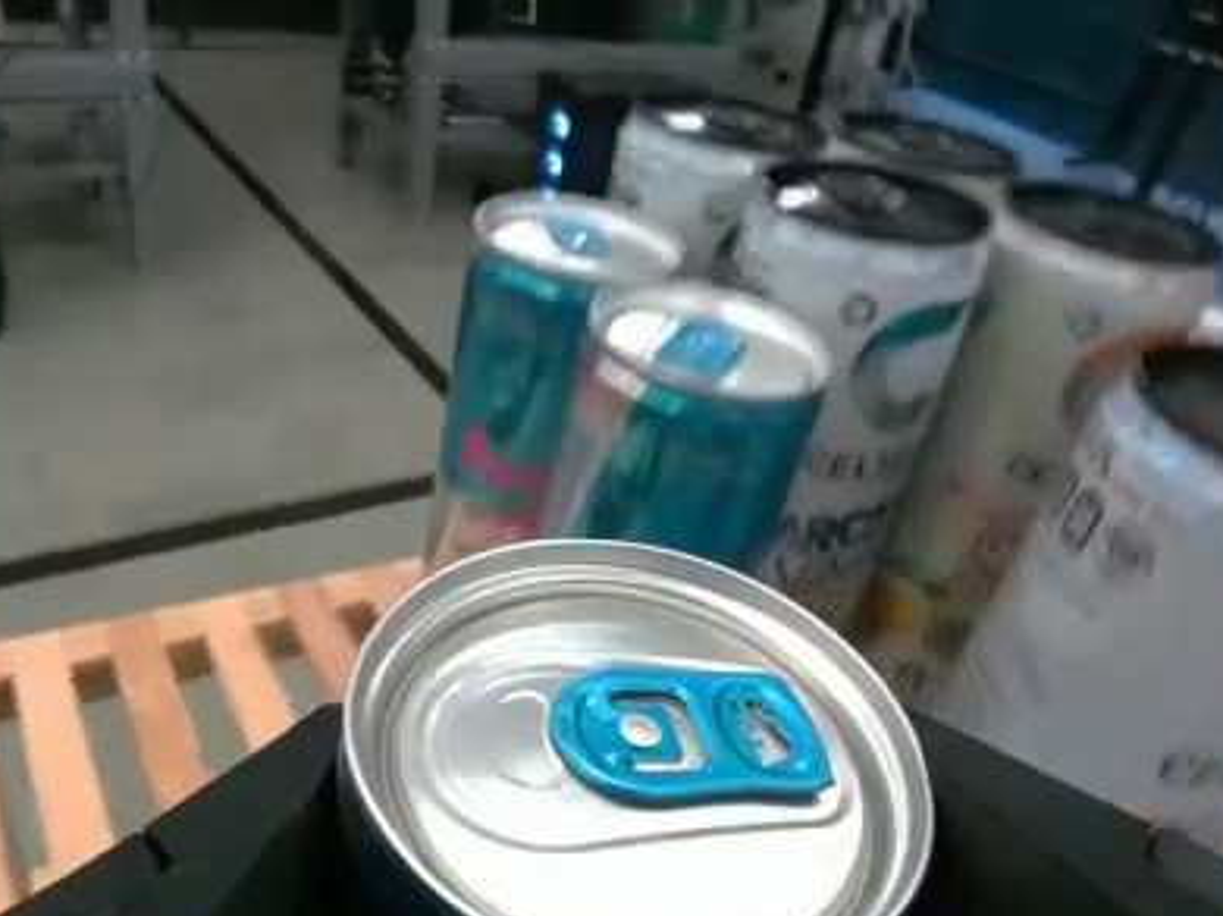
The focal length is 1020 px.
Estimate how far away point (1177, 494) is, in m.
0.17
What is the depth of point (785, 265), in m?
0.22
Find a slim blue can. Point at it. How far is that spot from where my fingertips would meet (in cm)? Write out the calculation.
Where the fingertips would meet: pixel (614, 751), depth: about 11.0 cm
Slim blue can: pixel (625, 782), depth: about 9.3 cm
Forward = object depth - fingertip depth = 9.3 - 11.0 = -1.7 cm
Right of the fingertips: about 0.0 cm
Down from the fingertips: about 0.0 cm
Distance = sqrt(forward^2 + right^2 + down^2) = sqrt((-1.7)^2 + 0.0^2 + 0.0^2) = 1.7 cm
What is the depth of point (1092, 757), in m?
0.19
